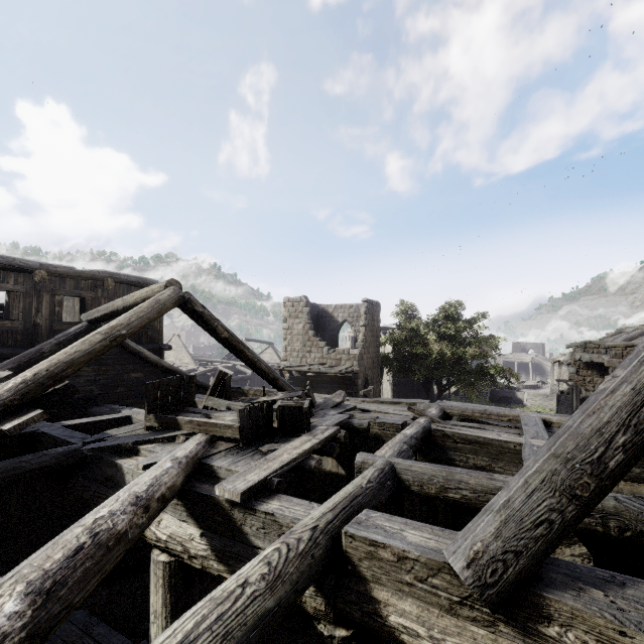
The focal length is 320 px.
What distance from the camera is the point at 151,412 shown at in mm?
6037

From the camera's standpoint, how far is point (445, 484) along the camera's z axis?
4040mm

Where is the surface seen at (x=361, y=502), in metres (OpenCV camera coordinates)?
(0.44, 2.01, 3.57)

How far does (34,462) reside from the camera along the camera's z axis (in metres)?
4.82

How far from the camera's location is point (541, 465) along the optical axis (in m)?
2.36

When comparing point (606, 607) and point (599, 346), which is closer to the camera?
point (606, 607)

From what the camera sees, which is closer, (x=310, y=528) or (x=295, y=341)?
(x=310, y=528)

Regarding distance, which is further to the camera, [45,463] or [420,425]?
[420,425]

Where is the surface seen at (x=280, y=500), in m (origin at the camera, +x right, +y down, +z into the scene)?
(-0.46, 1.99, 3.57)

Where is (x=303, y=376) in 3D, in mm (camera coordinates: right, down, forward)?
(-1230, 3746, 21846)

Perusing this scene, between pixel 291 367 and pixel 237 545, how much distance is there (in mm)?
18055

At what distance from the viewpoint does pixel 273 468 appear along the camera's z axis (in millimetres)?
3997

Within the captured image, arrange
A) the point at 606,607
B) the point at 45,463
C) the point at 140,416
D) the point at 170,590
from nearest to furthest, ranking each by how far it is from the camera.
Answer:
the point at 606,607, the point at 170,590, the point at 45,463, the point at 140,416

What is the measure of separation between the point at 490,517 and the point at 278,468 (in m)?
2.46

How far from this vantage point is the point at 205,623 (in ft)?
6.03

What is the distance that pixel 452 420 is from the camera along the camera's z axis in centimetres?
779

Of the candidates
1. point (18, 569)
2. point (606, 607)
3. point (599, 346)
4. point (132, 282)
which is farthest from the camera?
point (599, 346)

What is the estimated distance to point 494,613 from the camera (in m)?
2.15

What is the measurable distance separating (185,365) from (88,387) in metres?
23.9

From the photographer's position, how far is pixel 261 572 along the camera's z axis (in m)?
2.29

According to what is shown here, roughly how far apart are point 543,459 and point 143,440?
17.6 ft

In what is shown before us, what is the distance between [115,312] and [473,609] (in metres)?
9.73

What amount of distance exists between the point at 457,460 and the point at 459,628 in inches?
158
